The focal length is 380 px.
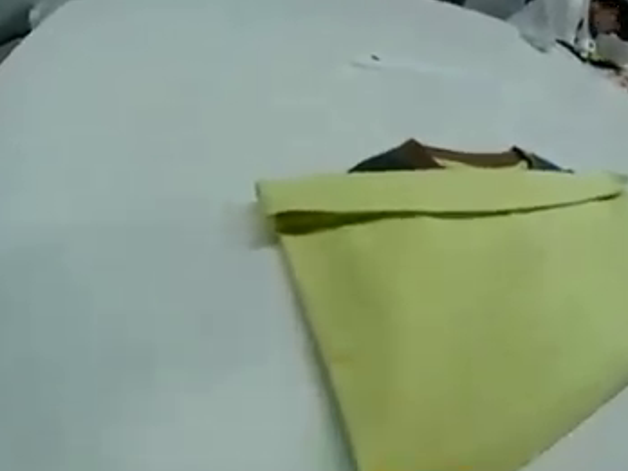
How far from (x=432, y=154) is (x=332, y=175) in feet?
0.293

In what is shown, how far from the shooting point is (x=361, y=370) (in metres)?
0.145

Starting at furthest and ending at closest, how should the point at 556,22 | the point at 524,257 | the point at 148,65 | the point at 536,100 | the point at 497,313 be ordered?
the point at 556,22, the point at 536,100, the point at 148,65, the point at 524,257, the point at 497,313

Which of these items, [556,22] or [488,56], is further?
[556,22]

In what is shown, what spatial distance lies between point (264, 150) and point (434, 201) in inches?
4.47

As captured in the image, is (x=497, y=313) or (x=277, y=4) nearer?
(x=497, y=313)

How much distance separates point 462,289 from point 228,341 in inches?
4.53

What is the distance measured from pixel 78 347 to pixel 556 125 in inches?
20.75

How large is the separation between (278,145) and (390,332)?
6.07 inches

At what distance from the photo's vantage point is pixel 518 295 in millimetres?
183

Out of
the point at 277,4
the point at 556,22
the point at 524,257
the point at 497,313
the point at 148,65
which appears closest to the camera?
the point at 497,313

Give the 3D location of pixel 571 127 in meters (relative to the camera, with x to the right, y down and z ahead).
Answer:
(0.336, -0.166, 0.422)

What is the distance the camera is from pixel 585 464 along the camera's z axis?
0.128m

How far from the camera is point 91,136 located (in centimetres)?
24.8

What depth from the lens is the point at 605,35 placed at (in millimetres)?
1201

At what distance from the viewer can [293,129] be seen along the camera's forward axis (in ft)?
0.898

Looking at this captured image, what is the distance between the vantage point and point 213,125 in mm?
266

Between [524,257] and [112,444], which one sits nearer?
[112,444]

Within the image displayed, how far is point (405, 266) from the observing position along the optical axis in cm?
18.4

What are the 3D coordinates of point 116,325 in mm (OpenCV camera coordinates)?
(-91, 36, 154)

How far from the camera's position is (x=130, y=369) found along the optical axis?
0.141 metres

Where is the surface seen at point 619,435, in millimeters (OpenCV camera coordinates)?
(169, 104, 139)

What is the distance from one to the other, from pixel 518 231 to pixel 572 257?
4.6 centimetres
